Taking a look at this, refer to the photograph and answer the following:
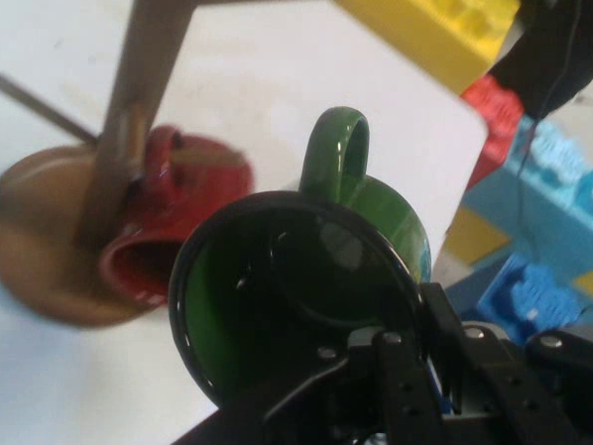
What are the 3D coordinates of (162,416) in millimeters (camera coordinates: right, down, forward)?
(-95, 137, 428)

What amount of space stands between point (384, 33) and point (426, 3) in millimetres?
85

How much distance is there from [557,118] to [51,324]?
1.764 meters

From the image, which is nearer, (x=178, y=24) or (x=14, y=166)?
(x=178, y=24)

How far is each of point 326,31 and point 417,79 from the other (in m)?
0.123

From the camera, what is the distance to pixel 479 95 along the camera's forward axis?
1.097 metres

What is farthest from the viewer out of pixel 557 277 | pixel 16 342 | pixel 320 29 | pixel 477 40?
pixel 557 277

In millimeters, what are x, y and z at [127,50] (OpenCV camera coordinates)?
(-74, -76, 264)

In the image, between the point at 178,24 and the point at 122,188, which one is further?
the point at 122,188

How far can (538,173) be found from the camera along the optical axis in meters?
1.106

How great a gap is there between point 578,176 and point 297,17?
70.6 cm

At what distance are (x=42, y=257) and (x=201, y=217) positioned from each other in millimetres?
144

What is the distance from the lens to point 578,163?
113.2 cm

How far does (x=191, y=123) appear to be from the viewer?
1.792 ft

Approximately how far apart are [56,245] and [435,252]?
35.6 cm

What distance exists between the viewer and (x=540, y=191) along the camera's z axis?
1.105m

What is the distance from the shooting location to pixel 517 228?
1.203 m

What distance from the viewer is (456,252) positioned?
1.353 metres

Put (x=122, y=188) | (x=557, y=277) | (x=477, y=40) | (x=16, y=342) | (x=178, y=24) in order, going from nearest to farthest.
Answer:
(x=178, y=24) < (x=122, y=188) < (x=16, y=342) < (x=477, y=40) < (x=557, y=277)

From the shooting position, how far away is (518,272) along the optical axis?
974 mm

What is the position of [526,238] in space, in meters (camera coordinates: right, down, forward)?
(0.461, 0.032, 1.207)

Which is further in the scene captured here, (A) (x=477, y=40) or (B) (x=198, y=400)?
(A) (x=477, y=40)

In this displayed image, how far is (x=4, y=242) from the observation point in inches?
16.65
